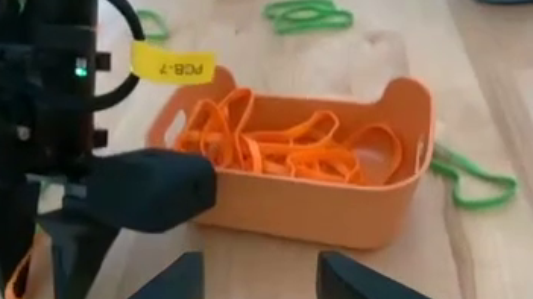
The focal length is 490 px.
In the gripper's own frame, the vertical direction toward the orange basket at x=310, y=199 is down.
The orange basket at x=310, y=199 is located 147mm from the end effector's fingertips.
